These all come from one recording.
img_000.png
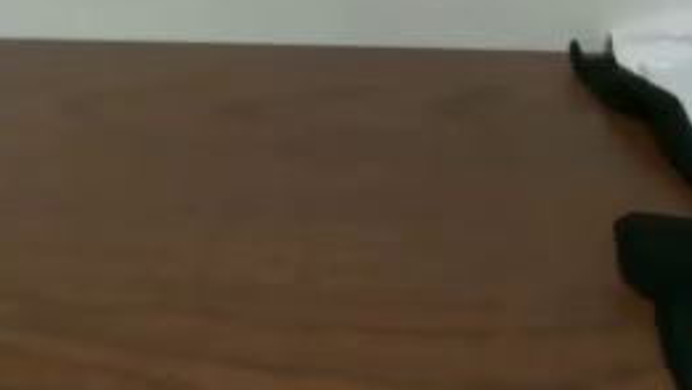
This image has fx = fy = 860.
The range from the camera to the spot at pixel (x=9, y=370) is 35.3 centimeters.
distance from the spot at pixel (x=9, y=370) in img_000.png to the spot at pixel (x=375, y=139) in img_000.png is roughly 24.3 centimeters
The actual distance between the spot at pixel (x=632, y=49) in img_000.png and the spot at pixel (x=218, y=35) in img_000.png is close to 29.0 centimeters.
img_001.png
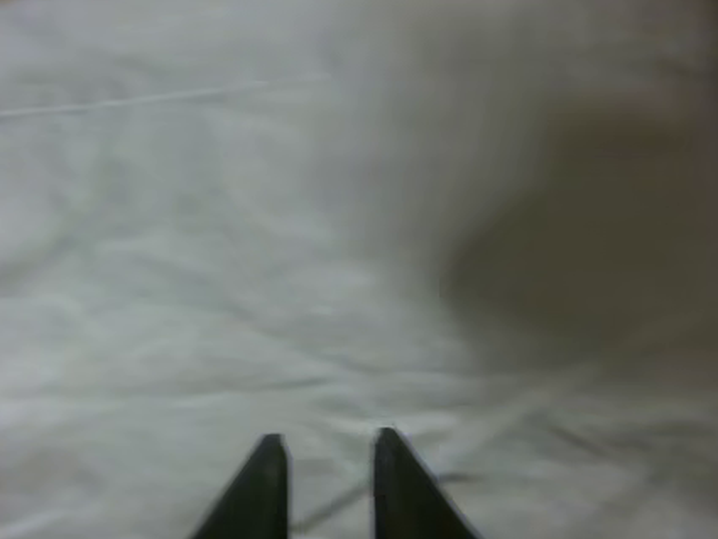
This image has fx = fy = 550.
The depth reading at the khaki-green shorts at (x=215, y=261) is 18.8 centimeters.
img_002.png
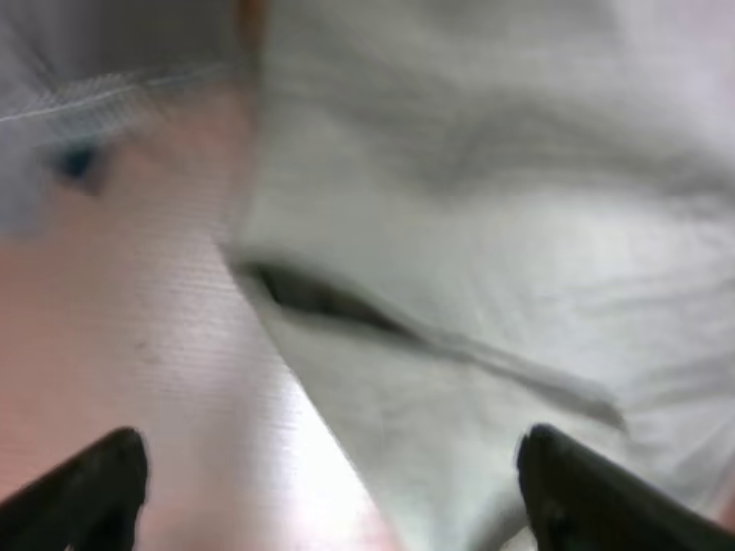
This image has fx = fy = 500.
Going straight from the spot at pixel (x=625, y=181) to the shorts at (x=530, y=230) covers 4.4 centimeters.
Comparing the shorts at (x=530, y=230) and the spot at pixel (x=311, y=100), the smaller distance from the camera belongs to the spot at pixel (x=311, y=100).
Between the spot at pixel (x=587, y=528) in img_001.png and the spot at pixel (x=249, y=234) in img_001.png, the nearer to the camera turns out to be the spot at pixel (x=587, y=528) in img_001.png.
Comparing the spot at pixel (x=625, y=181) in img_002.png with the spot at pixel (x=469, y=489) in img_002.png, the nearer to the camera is the spot at pixel (x=625, y=181) in img_002.png.
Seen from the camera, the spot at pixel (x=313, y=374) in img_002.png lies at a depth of 23.3 centimeters.
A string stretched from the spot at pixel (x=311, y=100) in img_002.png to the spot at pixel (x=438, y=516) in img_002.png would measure 22.5 centimeters.
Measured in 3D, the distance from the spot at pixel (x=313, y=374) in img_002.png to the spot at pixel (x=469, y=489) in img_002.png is 11.2 centimeters.
